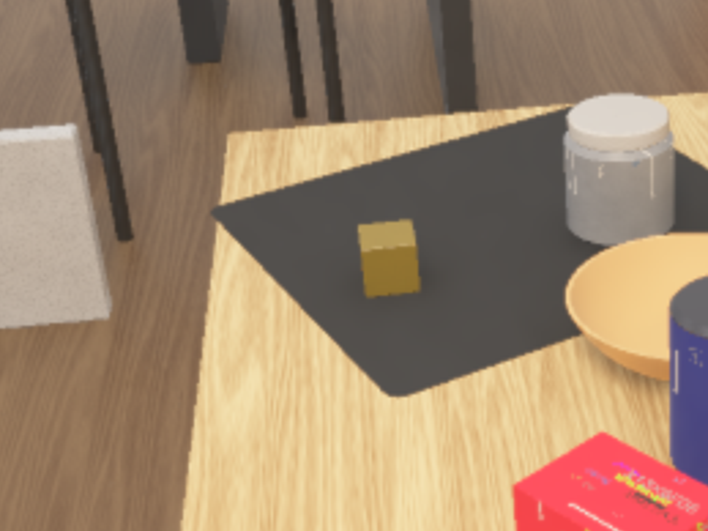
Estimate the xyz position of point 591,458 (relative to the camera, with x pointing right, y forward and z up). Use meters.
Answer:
(0.122, 0.838, -0.099)

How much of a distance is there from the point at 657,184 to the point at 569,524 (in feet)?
1.467

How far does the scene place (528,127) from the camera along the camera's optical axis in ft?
4.656

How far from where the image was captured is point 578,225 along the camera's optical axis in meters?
1.219

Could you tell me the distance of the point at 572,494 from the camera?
2.669 ft

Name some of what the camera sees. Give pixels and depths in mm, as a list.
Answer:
- jar (619, 171): 1176 mm
- cube (389, 258): 1172 mm

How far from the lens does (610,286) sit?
43.97 inches

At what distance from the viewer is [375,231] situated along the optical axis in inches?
46.87

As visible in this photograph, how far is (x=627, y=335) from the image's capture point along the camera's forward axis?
1.097 m

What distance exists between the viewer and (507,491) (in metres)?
0.969

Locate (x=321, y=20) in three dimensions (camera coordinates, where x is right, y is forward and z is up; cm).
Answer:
(-5.0, 272.8, 40.1)

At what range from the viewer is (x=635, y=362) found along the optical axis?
1.015m
